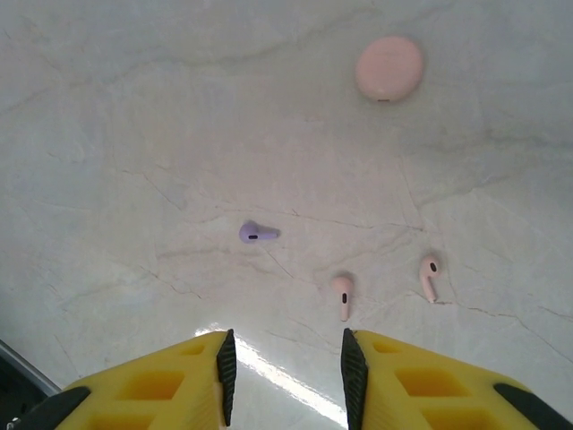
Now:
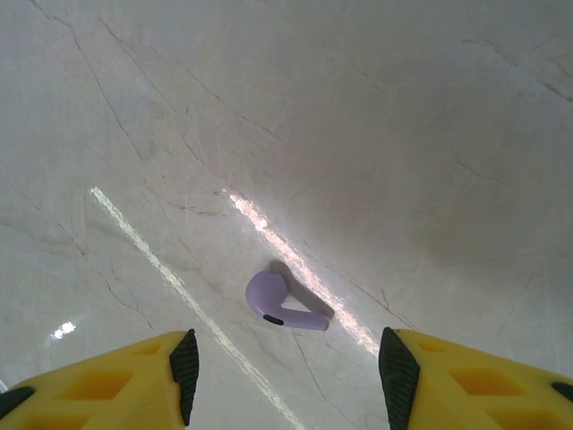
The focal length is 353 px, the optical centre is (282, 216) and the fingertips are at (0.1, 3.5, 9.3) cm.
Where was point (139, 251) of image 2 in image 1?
[187, 255]
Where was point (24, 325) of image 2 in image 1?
[120, 355]
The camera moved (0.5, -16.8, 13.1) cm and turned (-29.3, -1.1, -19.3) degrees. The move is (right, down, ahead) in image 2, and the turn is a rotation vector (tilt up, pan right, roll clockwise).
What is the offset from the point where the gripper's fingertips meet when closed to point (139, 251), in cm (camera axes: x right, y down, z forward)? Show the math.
Same point in image 1: (187, 255)
Lens distortion: small
Without the rotation = (187, 255) rotated by (29.3, 1.1, 19.3) degrees = (209, 32)
Disparity in y = 32 − 251 = -219 px
Pixels from centre = 32 − 216 = -184 px
Depth = (focal length × move down − pixels from centre × move ahead) ÷ disparity = (353 × (-16.8) − (-184) × 13.1) ÷ (-219) = (-5930.4 − (-2410.4)) ÷ (-219) = -3520 ÷ (-219) = 16.1 cm
Right of the camera = (x − centre x) × depth ÷ focal length = (139 − 282) × 16.1 ÷ 353 = -6.5 cm
Down from the camera = (y − centre y) × depth ÷ focal length = (251 − 216) × 16.1 ÷ 353 = 1.6 cm
Offset = (right, down, depth) − fingertips = (-6.5, 1.6, 16.1) − (0.1, 3.5, 9.3) = (-6.6, -1.9, 6.8) cm
Between the fingers? no
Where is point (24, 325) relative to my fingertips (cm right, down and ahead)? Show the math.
Same point in image 1: (120, 355)
Lens distortion: small
Without the rotation = (120, 355) rotated by (29.3, 1.1, 19.3) degrees = (127, 113)
Disparity in y = 113 − 325 = -212 px
Pixels from centre = 113 − 216 = -103 px
Depth = (focal length × move down − pixels from centre × move ahead) ÷ disparity = (353 × (-16.8) − (-103) × 13.1) ÷ (-212) = (-5930.4 − (-1349.3)) ÷ (-212) = -4581.1 ÷ (-212) = 21.6 cm
Right of the camera ≈ -16.0 cm
Down from the camera ≈ 6.8 cm
Offset = (right, down, depth) − fingertips = (-16.0, 6.8, 21.6) − (0.1, 3.5, 9.3) = (-16.1, 3.3, 12.3) cm
Between the fingers? no
